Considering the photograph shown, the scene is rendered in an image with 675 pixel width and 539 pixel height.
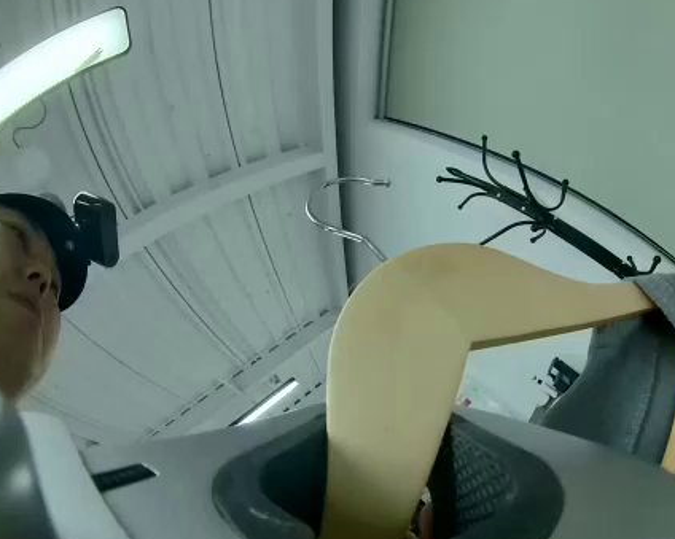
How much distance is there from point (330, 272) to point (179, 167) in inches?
65.61

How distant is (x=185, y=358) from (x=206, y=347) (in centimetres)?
21.3

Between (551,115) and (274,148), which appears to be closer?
(551,115)

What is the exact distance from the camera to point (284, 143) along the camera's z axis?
151.2 centimetres

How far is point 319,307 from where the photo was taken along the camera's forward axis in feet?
9.09

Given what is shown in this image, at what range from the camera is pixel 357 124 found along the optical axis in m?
1.39

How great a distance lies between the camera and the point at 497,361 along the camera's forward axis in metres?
1.30

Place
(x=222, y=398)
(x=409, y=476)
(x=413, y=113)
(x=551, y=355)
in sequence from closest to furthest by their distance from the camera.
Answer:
(x=409, y=476) → (x=551, y=355) → (x=413, y=113) → (x=222, y=398)

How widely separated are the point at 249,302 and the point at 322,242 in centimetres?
84.4

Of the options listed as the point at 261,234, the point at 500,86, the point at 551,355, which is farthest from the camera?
the point at 261,234

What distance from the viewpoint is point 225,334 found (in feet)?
6.91

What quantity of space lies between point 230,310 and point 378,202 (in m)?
1.49

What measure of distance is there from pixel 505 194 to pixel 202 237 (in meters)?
1.68

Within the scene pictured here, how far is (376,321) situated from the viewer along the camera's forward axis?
0.275 feet

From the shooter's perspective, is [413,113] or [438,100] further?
[413,113]

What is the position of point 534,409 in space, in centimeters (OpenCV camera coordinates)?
(132.1, 98.1, 115.6)

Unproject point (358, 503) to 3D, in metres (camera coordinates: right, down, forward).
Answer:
(0.004, 0.088, 0.068)

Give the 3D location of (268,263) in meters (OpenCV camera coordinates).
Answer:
(-0.573, -0.054, 2.004)

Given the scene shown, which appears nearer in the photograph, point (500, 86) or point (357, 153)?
point (500, 86)

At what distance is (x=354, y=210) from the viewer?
6.207ft

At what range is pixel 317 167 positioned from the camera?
1543 mm

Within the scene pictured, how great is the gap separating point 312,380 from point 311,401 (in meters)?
0.53

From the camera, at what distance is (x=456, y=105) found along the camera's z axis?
38.11 inches
